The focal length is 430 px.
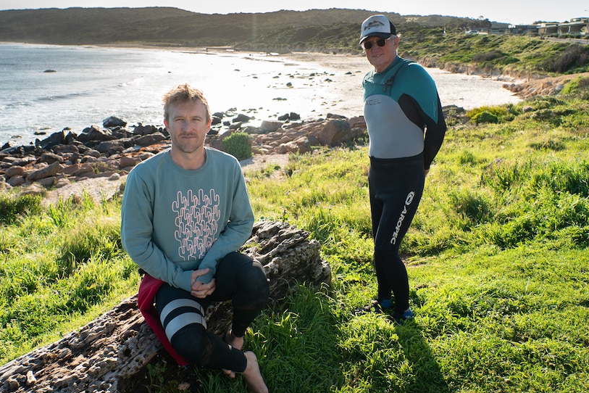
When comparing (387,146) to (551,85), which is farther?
(551,85)

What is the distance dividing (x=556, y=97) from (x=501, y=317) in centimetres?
1505

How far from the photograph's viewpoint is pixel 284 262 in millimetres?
3617

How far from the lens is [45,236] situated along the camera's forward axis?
594 cm

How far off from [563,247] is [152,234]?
3898 mm

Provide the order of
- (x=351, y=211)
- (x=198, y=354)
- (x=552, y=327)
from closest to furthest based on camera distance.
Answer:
(x=198, y=354)
(x=552, y=327)
(x=351, y=211)

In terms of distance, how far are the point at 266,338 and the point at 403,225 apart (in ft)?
4.47

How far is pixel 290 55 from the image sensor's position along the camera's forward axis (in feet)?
217

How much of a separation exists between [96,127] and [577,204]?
18.6m

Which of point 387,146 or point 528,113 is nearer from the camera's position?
point 387,146

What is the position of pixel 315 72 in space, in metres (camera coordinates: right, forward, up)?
(1.97, 40.03, 11.63)

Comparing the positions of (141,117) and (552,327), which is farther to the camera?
(141,117)

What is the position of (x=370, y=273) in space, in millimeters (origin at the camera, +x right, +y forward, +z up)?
(790, 4451, -802)

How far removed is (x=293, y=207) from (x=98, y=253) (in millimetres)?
2927

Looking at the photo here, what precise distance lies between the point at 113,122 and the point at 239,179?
66.6 feet

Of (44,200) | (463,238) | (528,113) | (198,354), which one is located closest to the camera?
(198,354)

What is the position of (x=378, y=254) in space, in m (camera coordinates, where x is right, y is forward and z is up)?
(0.68, 3.45, -0.47)

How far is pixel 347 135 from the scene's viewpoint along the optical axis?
15.0 m

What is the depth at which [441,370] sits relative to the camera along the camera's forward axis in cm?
296

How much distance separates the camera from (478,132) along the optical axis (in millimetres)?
11759

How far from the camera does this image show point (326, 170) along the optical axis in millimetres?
9279

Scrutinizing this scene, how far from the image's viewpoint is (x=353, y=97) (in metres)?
25.8

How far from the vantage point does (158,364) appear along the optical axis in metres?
2.60
